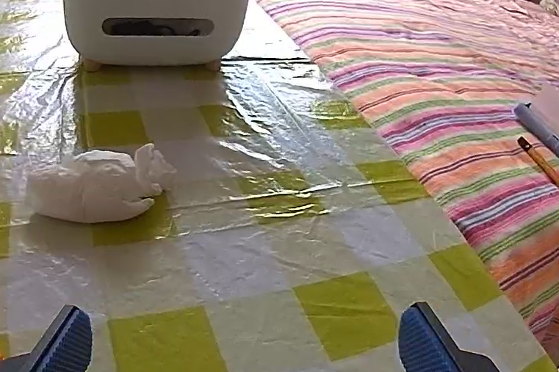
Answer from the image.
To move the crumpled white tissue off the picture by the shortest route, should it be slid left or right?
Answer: left
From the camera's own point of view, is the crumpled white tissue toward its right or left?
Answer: left
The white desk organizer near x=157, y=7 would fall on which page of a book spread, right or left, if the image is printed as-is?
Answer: left
